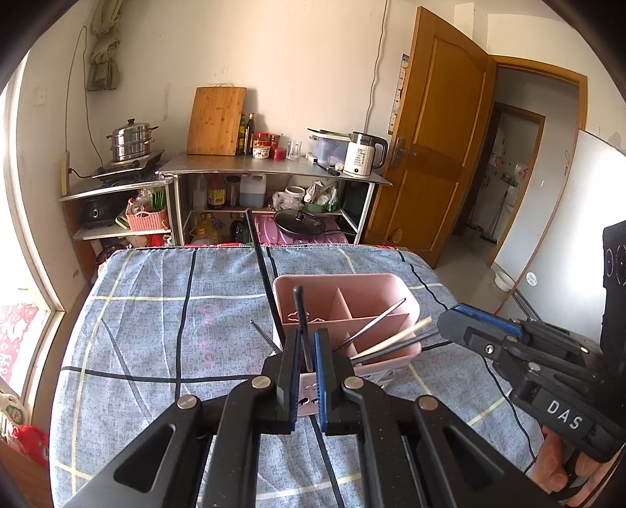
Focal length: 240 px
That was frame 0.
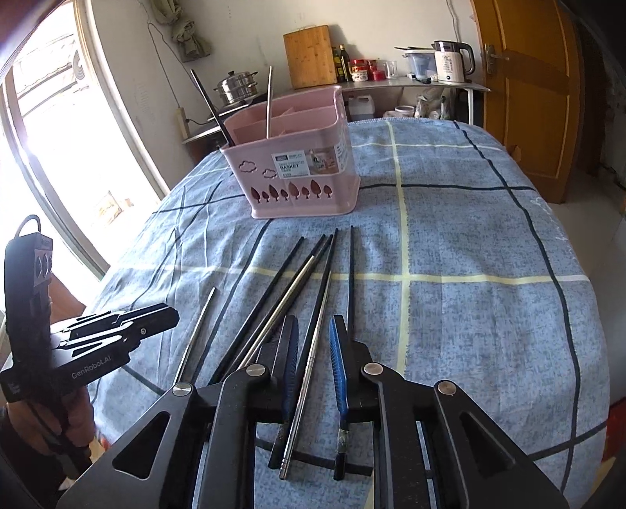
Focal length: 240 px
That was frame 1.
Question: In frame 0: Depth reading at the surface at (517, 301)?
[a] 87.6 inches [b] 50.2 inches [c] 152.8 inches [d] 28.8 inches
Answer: d

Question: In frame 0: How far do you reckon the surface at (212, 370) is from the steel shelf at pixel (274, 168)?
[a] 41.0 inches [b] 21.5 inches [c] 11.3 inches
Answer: a

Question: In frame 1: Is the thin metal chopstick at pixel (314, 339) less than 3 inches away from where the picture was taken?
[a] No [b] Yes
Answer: a

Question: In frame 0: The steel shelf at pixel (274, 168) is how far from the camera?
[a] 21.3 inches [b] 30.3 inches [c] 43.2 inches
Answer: c

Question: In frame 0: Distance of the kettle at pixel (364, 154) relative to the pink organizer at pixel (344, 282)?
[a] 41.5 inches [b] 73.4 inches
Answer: a

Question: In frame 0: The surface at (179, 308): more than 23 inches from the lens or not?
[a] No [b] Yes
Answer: a

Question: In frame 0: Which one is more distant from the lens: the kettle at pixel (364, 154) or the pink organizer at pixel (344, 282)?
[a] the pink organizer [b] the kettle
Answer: b

